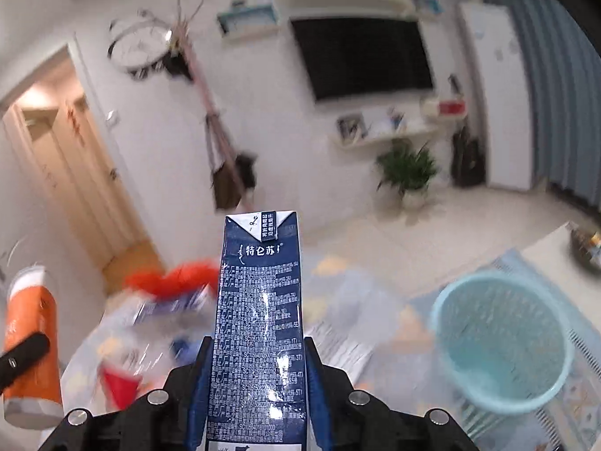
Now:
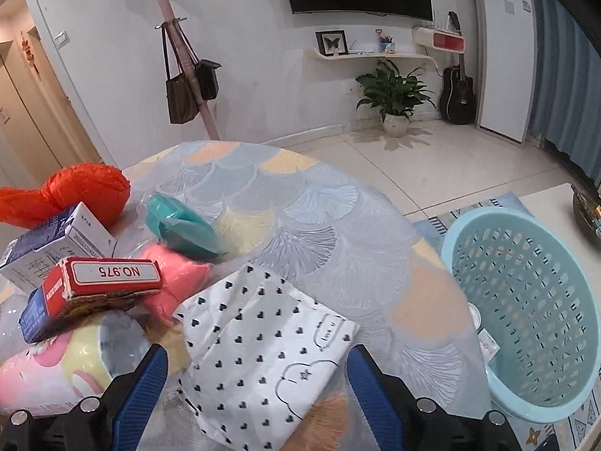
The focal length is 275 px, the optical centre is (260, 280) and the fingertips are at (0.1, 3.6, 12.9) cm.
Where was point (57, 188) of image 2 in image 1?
[191, 277]
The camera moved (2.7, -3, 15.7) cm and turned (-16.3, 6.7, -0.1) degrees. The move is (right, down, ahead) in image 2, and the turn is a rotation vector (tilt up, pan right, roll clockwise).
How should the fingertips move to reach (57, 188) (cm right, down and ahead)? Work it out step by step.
In image 1: (191, 277)
Lens distortion: too large to triangulate
Estimated depth: about 16.9 cm
Right of the camera: about -16.5 cm
Down from the camera: about -7.5 cm
Offset = (right, down, depth) - fingertips = (-16.5, -7.5, 16.9) - (0.1, 3.6, 12.9) = (-16.6, -11.1, 4.0) cm
Is that point where the fingertips would close? no
